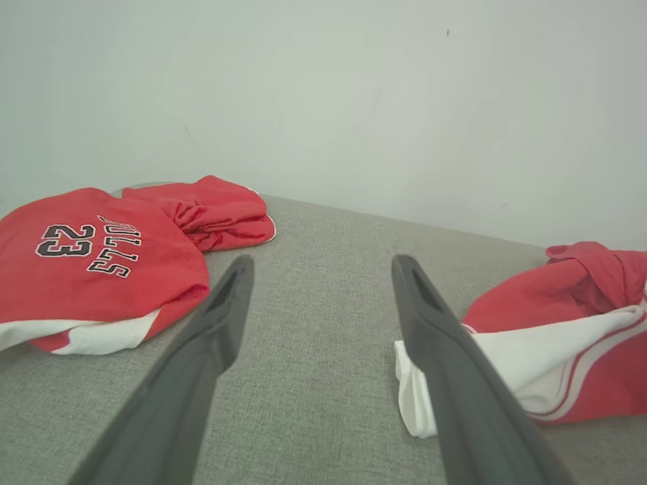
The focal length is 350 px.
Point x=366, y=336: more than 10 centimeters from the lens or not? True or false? True.
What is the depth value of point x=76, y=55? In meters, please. 0.573 meters.
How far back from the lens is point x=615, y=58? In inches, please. 19.8 inches.
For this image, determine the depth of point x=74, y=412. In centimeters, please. 17.8 centimeters.
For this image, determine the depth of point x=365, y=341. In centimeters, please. 24.6 centimeters.
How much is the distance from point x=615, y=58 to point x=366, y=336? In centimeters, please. 59.0 centimeters.
